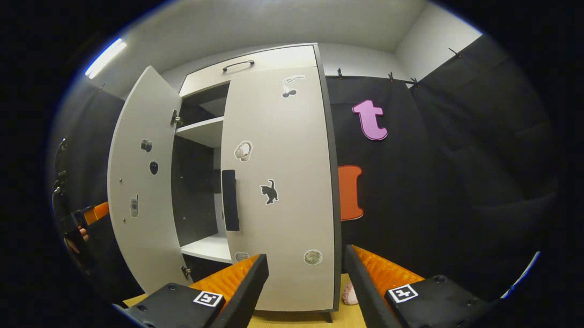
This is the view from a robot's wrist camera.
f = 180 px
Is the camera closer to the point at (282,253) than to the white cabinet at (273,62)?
Yes.
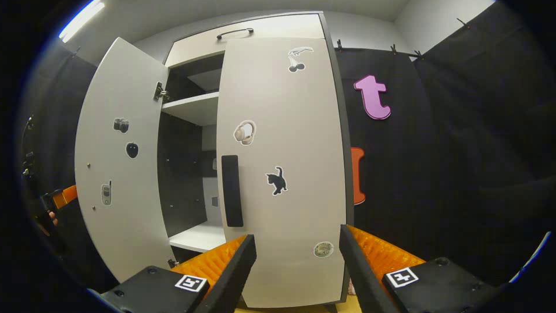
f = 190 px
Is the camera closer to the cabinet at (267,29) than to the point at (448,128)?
Yes.
